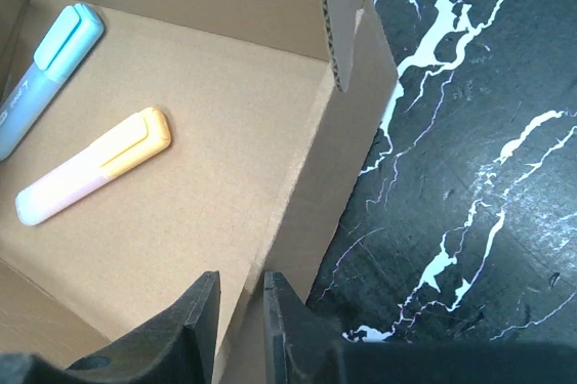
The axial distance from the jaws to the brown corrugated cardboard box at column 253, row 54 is 4.7 inches.
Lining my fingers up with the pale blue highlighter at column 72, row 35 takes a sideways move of 3.9 inches to the left.
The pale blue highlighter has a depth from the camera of 10.1 inches.
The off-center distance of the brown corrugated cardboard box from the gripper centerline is 0.2 inches to the right.
